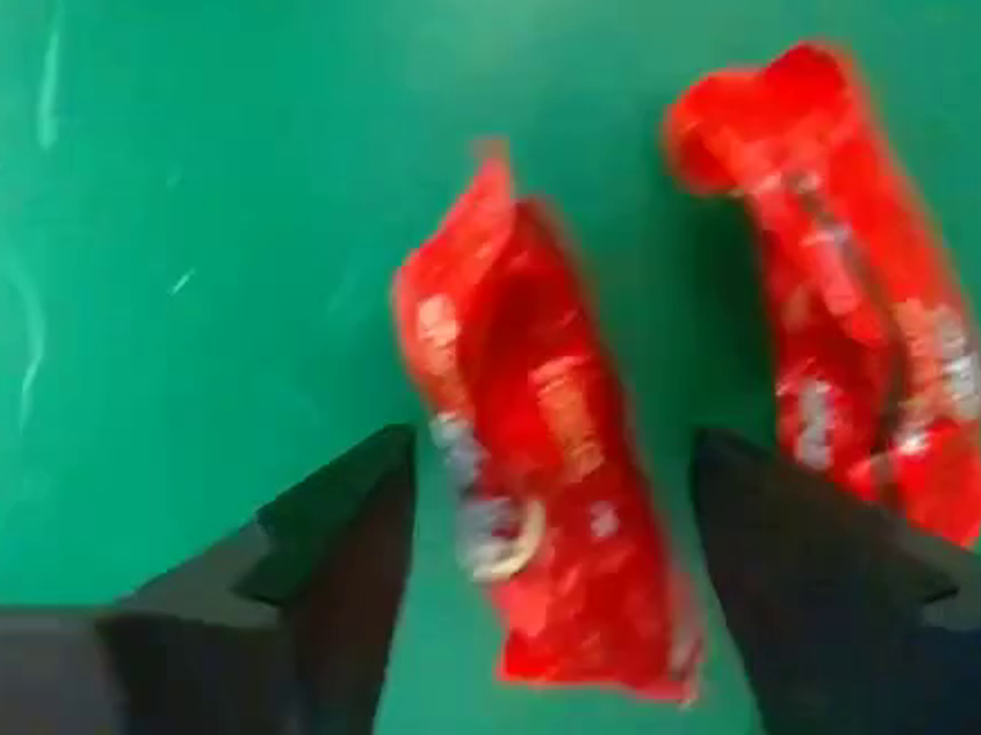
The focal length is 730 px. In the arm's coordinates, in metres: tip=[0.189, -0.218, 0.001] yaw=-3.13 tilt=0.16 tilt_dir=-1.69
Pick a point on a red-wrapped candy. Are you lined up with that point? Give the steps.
Red-wrapped candy: at (537, 465)
Going straight down, the gripper lands at: (563, 462)
Offset right in the picture ≈ -0.005 m
Offset up in the picture ≈ 0.005 m
Picture right, in the arm's axes = (cos(yaw), sin(yaw)) = (cos(-3.13), sin(-3.13)) = (-1.000, -0.012)
Picture up, in the arm's axes = (-sin(yaw), cos(yaw)) = (0.012, -1.000)
Move = offset right * picture right + offset up * picture up = -0.005 * (-1.000, -0.012) + 0.005 * (0.012, -1.000) = (0.005, -0.005) m
New position = tip + move = (0.189, -0.218) + (0.005, -0.005) = (0.194, -0.223) m
Length of the move = sqrt(0.005^2 + (-0.005)^2) = 0.007 m
Lined up (within 0.02 m)? 0.007 < 0.02, so yes
